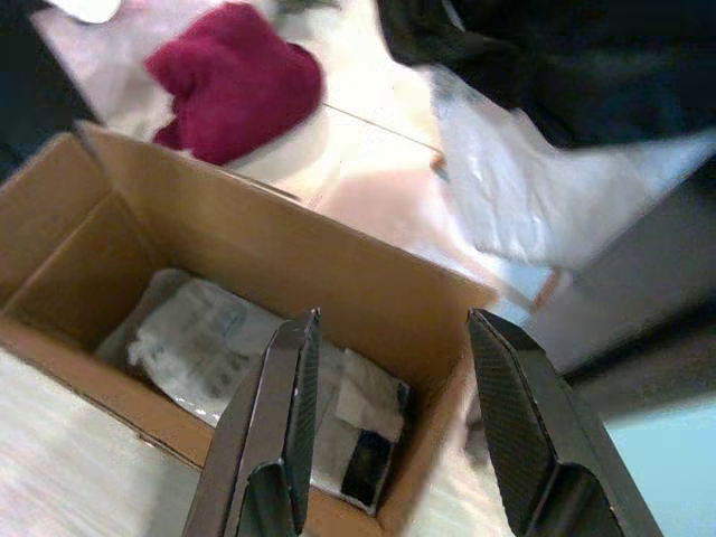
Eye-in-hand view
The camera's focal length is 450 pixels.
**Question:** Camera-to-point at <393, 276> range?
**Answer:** 38.6 cm

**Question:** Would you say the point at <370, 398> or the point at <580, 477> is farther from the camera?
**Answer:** the point at <370, 398>

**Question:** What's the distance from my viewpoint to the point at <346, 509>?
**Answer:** 43.7 cm

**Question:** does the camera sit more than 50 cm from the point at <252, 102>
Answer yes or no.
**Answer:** yes

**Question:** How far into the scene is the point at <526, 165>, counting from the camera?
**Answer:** 55.3 cm

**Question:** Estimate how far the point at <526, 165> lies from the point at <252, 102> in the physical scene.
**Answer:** 55.7 cm

